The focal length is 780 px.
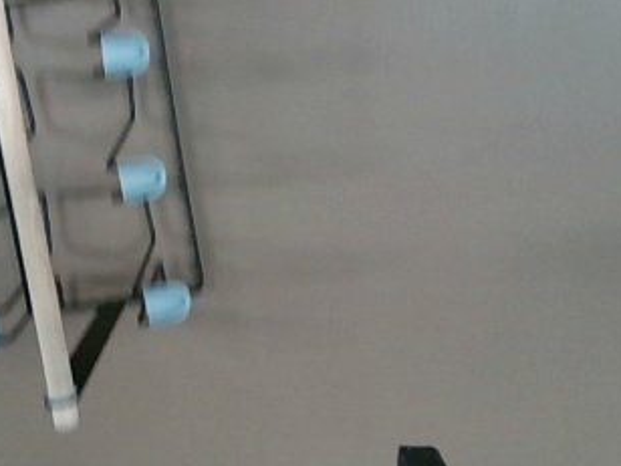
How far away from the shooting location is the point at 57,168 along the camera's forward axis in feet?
1.80

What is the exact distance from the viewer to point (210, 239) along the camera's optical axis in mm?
571

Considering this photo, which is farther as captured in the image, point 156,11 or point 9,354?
point 9,354

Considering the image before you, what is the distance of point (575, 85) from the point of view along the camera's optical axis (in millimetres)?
564

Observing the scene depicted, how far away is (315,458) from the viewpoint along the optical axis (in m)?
0.62

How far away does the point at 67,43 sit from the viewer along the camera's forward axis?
52.6 centimetres

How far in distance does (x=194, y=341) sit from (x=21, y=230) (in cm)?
22.7

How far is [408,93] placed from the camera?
55.6 cm

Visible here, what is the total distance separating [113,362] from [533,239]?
0.32m

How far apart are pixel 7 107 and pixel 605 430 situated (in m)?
0.50

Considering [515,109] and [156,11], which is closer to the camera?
[156,11]

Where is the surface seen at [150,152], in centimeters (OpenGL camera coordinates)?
(-11.6, 5.8, -55.1)

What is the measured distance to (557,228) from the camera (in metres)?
0.59

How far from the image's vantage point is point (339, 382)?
60.7cm

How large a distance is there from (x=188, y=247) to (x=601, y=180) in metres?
0.30

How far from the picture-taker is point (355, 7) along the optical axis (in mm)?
538

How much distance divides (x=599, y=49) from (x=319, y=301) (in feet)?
0.87

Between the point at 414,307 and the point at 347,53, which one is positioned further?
the point at 414,307

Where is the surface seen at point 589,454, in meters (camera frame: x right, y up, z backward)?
(0.210, -0.167, -0.638)

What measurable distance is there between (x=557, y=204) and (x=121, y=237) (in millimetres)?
316

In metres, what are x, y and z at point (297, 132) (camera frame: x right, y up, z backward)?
(-0.010, 0.072, -0.557)
